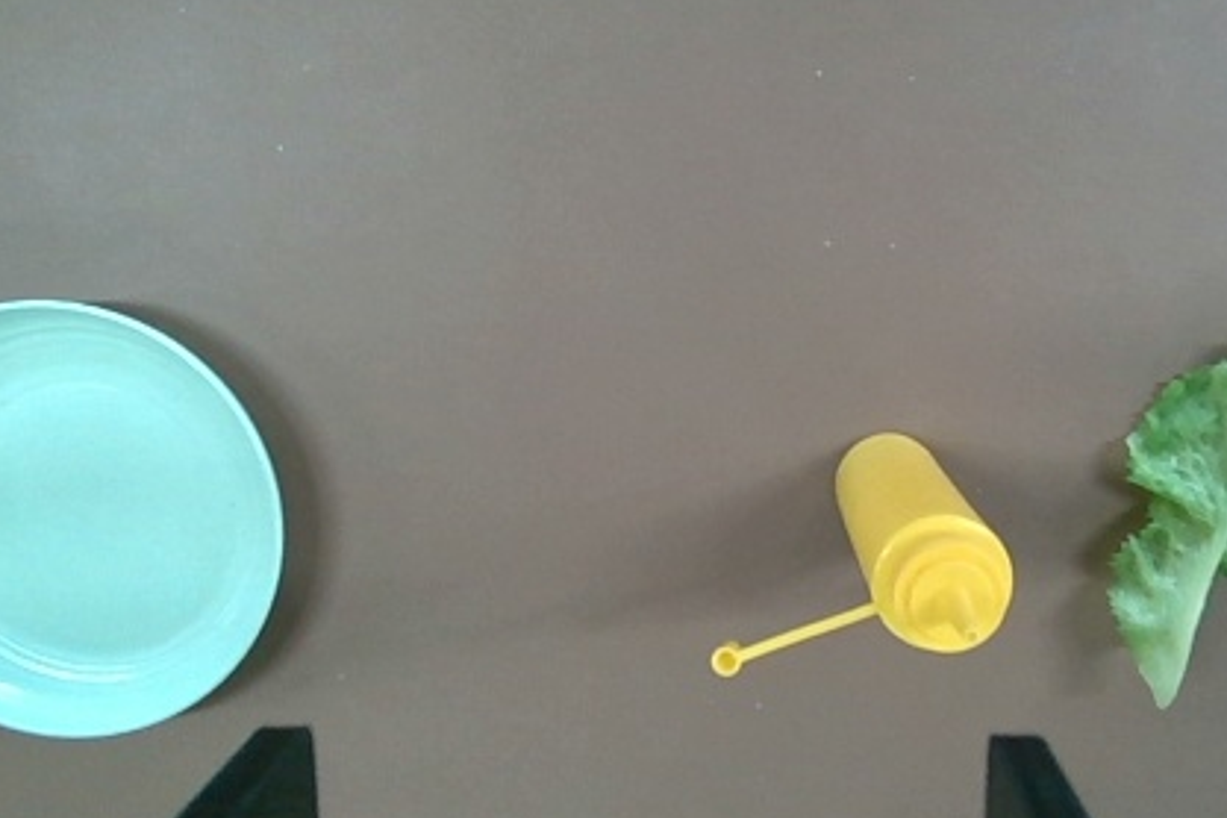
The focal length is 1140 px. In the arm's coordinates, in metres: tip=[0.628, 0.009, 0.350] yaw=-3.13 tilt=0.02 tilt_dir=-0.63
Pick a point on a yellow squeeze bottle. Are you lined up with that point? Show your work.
Yellow squeeze bottle: at (937, 563)
Where the gripper would land: (716, 396)
Error right in the picture: about 0.076 m
Error up in the picture: about -0.035 m
Picture right, in the arm's axes = (cos(yaw), sin(yaw)) = (cos(-3.13), sin(-3.13)) = (-1.000, -0.012)
Picture up, in the arm's axes = (-sin(yaw), cos(yaw)) = (0.012, -1.000)
Move = error right * picture right + error up * picture up = 0.076 * (-1.000, -0.012) + (-0.035) * (0.012, -1.000) = (-0.076, 0.034) m
Goal = tip + move = (0.628, 0.009) + (-0.076, 0.034) = (0.552, 0.043) m
Distance to move = sqrt((-0.076)^2 + 0.034^2) = 0.083 m
Lined up (within 0.02 m)? 0.083 >= 0.02, so no
